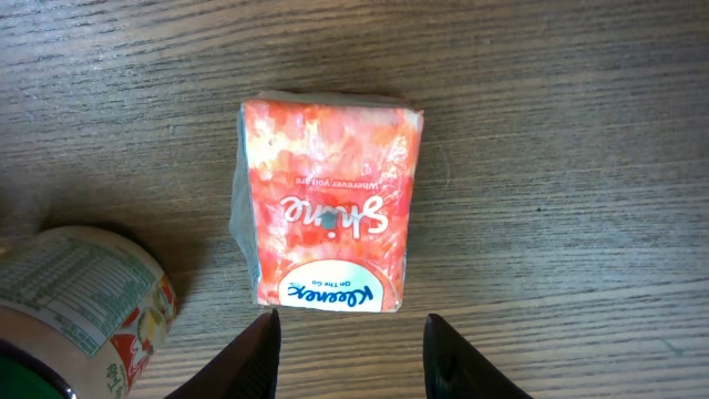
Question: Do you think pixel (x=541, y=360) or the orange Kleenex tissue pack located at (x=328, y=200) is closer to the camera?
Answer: The orange Kleenex tissue pack located at (x=328, y=200).

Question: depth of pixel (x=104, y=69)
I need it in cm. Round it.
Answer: Around 12 cm.

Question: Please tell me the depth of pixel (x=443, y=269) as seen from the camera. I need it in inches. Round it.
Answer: Around 6 in.

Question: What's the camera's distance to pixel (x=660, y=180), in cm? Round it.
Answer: Around 14 cm.

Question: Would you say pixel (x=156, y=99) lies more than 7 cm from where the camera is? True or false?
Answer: True.

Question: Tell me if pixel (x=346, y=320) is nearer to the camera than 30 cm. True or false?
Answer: True.

